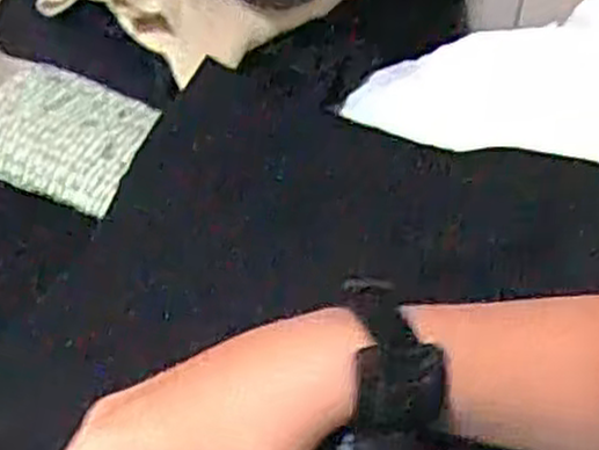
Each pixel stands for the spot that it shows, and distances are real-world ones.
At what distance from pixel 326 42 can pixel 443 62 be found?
0.316ft

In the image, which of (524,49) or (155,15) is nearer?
(155,15)

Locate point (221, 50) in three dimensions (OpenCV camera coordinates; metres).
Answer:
(-0.052, -0.116, 0.600)

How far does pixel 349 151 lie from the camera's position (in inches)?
23.17

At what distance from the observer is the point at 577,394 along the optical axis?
1.201ft

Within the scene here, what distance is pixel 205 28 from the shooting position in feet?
1.93

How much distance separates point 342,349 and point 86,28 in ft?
1.29

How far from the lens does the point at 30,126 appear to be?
618 mm

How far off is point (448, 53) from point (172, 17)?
0.21 meters

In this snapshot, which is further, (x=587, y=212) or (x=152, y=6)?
(x=152, y=6)

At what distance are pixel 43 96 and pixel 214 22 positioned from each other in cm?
14.5

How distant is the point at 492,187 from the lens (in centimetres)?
54.8

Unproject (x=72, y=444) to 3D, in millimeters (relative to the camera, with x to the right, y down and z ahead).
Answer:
(-85, 82, 330)

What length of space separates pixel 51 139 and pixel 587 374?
1.305 ft

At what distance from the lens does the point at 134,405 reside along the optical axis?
339 mm

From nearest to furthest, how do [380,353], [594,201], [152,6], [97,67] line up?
1. [380,353]
2. [594,201]
3. [152,6]
4. [97,67]

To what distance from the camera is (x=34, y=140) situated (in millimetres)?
613

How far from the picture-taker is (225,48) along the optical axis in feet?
1.98

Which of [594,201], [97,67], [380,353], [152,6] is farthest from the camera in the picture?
[97,67]

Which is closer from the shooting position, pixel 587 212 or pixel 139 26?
pixel 587 212

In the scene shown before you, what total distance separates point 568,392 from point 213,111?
13.29 inches

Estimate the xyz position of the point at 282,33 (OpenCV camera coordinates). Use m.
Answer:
(-0.012, -0.134, 0.627)

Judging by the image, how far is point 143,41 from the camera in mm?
621
